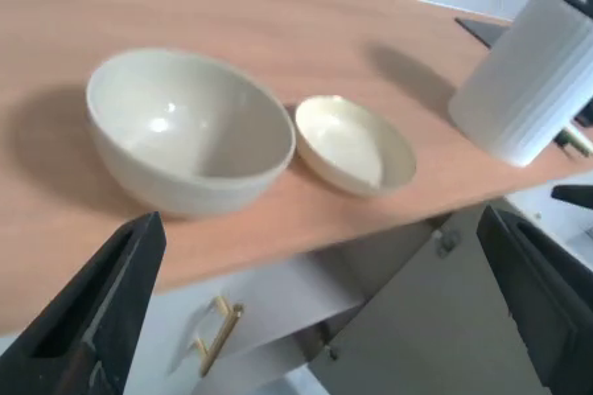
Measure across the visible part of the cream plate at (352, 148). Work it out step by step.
Actual span ~ 13.6 cm
Opposite edges: (294, 115), (409, 180)
Span in the image = sqrt((409 - 294)**2 + (180 - 115)**2) = 132 px
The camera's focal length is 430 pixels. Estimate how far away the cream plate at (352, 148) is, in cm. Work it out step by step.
Depth = focal length * actual span / span in the image = 430 * 13.6 / 132 = 44.3 cm
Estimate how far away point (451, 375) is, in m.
0.749
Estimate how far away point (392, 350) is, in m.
0.821
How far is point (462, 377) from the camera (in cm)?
73.2
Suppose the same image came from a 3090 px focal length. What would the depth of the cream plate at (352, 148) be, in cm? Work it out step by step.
Depth = focal length * actual span / span in the image = 3090 * 13.6 / 132 = 318.4 cm
